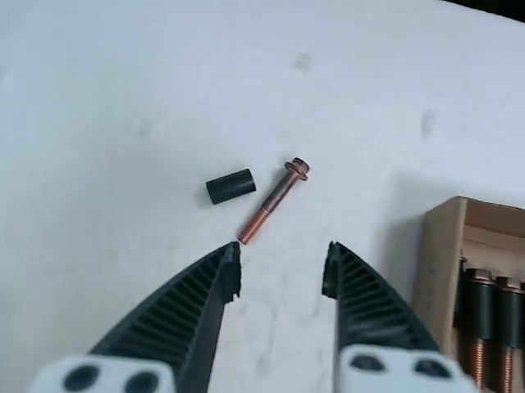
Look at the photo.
Please tell me how long the sleeve is.
[A] 5 cm
[B] 1 cm
[C] 3 cm
[D] 2 cm
Answer:
[C] 3 cm
Distance of the sleeve from the lens?
[A] 49 cm
[B] 27 cm
[C] 14 cm
[D] 8 cm
Answer:
[B] 27 cm
check: width of the sleeve < 3 cm?
[A] Yes
[B] No
Answer:
[A] Yes
Can you estimate how far the box at pixel (443, 255) is from the sleeve at pixel (228, 187)?
[A] 9 cm
[B] 5 cm
[C] 25 cm
[D] 15 cm
Answer:
[D] 15 cm
